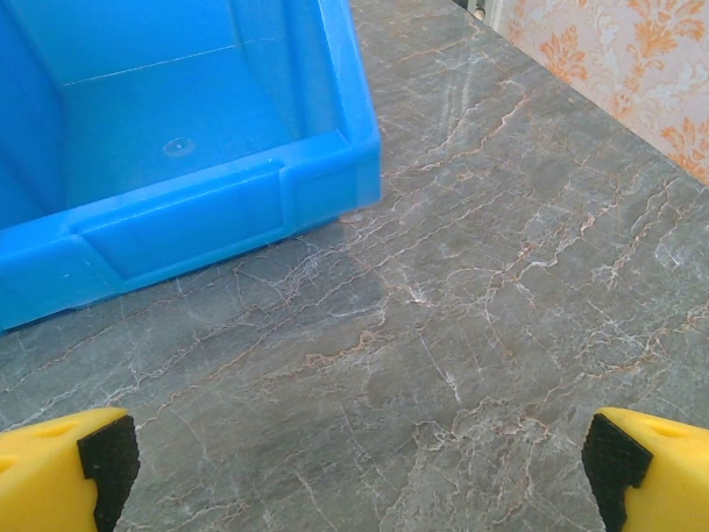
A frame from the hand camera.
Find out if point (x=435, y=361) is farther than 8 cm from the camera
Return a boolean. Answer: true
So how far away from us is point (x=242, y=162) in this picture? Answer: about 16.8 cm
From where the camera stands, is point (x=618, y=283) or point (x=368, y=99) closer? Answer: point (x=368, y=99)
